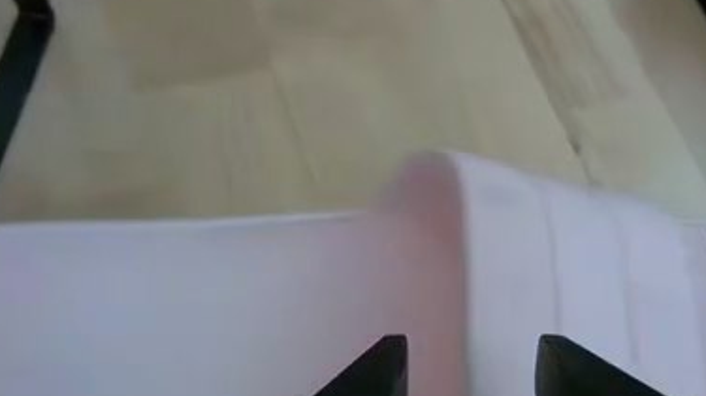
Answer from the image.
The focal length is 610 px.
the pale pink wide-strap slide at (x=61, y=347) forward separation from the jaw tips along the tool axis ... 1 inch
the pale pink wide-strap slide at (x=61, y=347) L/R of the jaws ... left
